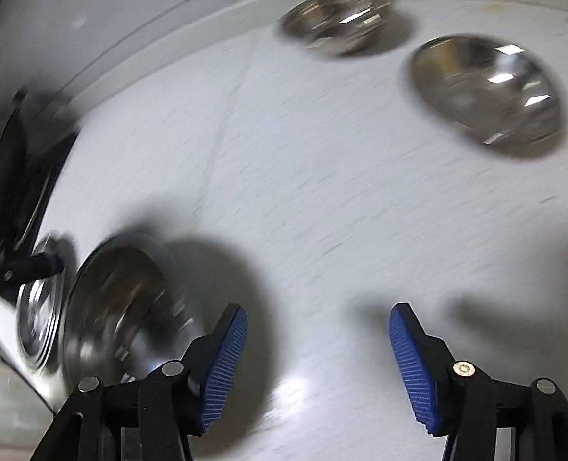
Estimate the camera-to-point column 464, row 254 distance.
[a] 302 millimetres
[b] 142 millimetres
[b] 142 millimetres
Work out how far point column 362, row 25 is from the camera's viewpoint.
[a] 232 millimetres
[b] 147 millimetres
[a] 232 millimetres
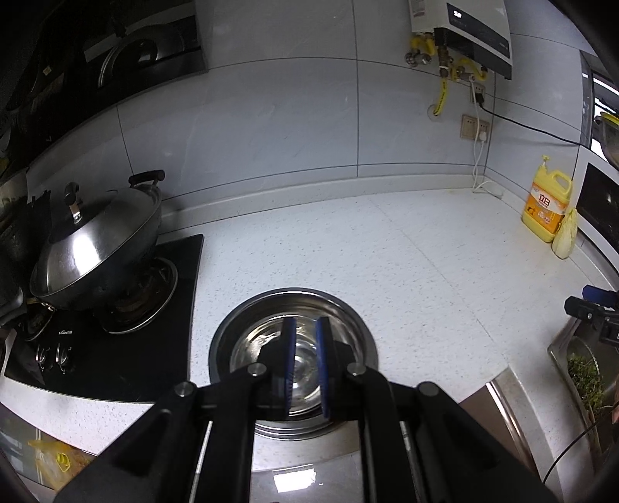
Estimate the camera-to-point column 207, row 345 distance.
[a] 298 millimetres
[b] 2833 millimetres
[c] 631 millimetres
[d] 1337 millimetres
[a] 298 millimetres
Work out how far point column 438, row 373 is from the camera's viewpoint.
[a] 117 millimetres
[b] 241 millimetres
[b] 241 millimetres
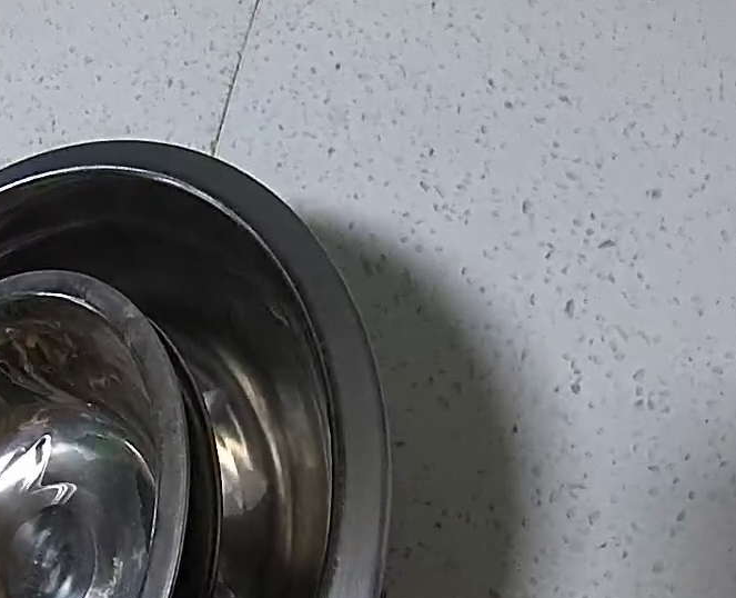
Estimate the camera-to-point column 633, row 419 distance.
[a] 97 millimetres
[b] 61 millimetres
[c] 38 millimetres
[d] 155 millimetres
[d] 155 millimetres
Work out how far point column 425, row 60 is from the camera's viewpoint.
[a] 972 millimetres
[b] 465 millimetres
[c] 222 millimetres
[c] 222 millimetres
